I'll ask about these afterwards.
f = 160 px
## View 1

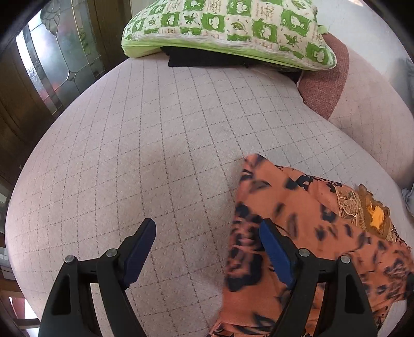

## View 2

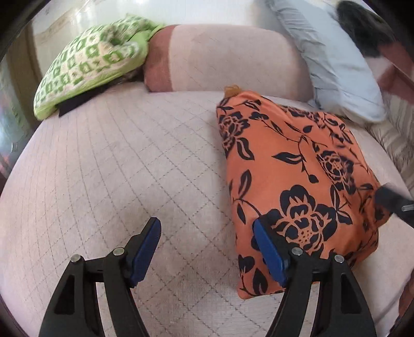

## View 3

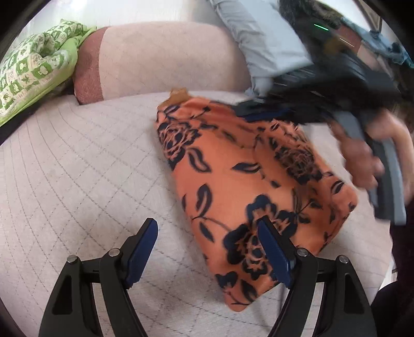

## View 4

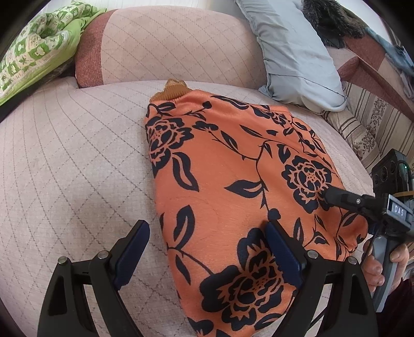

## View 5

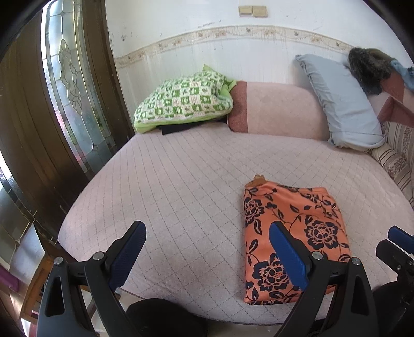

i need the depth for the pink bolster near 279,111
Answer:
approx. 65.4 centimetres
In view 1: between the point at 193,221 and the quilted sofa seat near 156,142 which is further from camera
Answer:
the quilted sofa seat near 156,142
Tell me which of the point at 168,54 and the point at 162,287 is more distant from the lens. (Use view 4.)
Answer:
the point at 168,54
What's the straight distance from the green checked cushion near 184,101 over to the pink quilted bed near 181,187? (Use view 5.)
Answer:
approx. 39.5 centimetres
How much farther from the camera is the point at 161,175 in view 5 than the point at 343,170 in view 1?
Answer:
35.1 centimetres
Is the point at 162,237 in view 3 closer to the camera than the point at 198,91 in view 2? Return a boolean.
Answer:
true
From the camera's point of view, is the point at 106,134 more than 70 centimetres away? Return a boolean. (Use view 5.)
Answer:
true
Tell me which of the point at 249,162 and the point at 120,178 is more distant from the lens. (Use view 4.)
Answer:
the point at 120,178
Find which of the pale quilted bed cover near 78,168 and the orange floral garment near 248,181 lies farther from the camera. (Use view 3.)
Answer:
the pale quilted bed cover
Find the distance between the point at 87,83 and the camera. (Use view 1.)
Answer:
approx. 53.9 centimetres
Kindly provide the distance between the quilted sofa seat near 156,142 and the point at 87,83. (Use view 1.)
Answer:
approx. 80.0 centimetres
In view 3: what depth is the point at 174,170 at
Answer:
approx. 17.5 centimetres
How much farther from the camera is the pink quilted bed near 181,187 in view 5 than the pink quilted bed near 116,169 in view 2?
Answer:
25.2 centimetres
